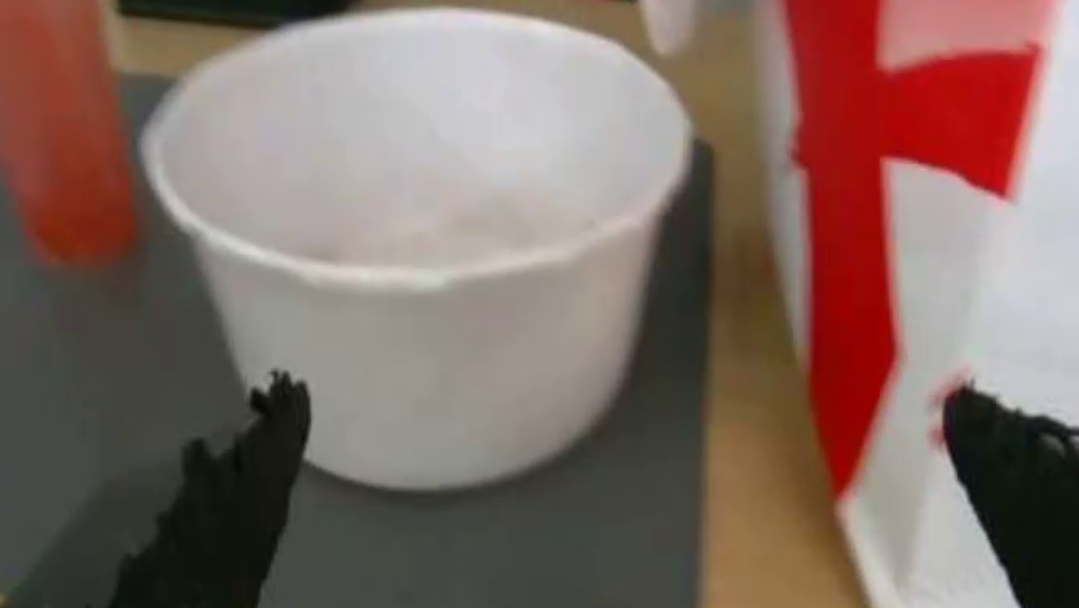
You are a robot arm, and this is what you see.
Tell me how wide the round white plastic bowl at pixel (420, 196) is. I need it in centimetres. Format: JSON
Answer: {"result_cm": 20.4}
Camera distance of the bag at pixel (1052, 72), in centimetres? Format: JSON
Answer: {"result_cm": 20.2}
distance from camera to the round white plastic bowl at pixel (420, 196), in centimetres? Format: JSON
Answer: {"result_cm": 46.8}
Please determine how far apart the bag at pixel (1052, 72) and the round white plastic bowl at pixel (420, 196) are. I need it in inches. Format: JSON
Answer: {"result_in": 13.5}
